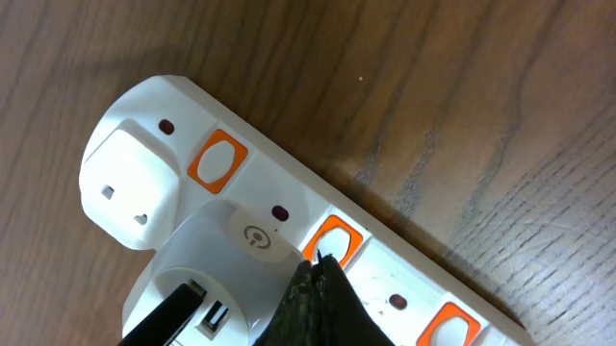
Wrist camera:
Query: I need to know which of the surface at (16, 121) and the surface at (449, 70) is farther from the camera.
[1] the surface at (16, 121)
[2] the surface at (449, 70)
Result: [1] the surface at (16, 121)
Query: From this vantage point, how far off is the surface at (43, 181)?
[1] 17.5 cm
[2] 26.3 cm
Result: [1] 17.5 cm
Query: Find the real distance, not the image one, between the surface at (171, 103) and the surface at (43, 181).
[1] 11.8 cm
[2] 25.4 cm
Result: [1] 11.8 cm
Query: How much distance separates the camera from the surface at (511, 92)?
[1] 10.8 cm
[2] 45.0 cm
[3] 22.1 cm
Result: [1] 10.8 cm
